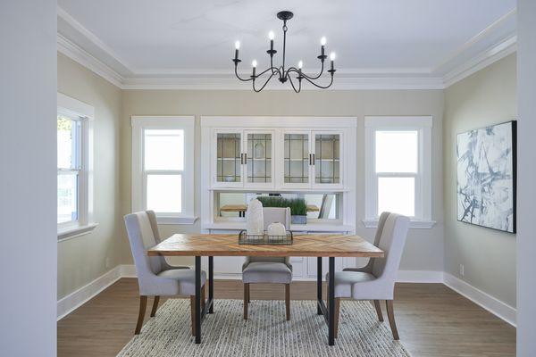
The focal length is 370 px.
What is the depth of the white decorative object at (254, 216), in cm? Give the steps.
Opposite edges: (254, 198), (254, 234)
Physical span ≈ 33.2 cm
Span in the image = 234 - 198 = 36 px
Depth = focal length × physical span / span in the image = 370 × 33.2 / 36 = 341.2 cm
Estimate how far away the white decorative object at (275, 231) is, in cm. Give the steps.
Opposite edges: (267, 231), (286, 231)
Physical span ≈ 17.1 cm
Span in the image = 286 - 267 = 19 px
Depth = focal length × physical span / span in the image = 370 × 17.1 / 19 = 333.0 cm
